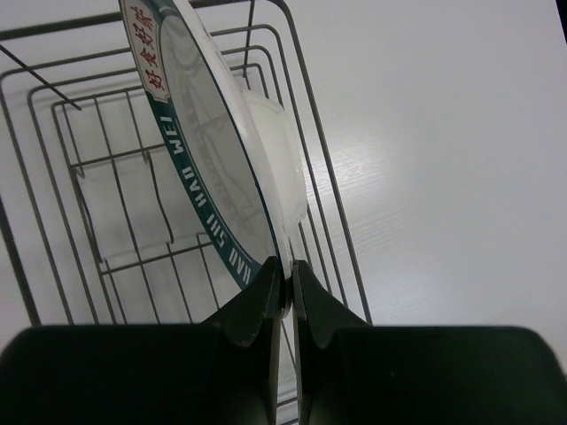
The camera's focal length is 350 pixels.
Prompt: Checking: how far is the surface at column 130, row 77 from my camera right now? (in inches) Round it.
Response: 14 in

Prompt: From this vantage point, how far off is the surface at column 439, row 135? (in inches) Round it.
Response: 17 in

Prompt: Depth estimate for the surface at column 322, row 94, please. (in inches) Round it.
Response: 16 in

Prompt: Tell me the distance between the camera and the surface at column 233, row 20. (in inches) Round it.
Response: 15 in

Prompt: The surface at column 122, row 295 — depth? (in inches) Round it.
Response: 14 in

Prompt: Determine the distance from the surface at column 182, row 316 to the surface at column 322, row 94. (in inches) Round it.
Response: 12 in

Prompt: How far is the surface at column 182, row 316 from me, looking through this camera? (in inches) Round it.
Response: 15 in

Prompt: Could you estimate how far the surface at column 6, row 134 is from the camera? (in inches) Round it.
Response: 14 in

